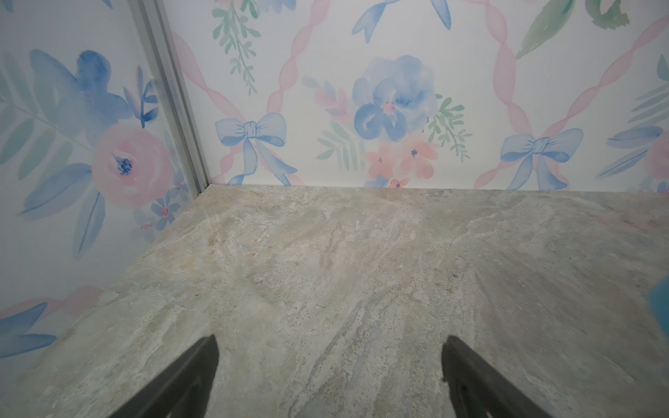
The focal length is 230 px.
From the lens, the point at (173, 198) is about 45.3cm away.
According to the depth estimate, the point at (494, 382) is 6.8cm from the camera.
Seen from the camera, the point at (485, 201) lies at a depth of 41.8cm.
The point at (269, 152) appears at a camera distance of 48.3cm.
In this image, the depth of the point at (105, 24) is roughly 31.8cm.
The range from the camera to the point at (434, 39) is 38.2cm.
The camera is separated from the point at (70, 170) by 28.1cm.
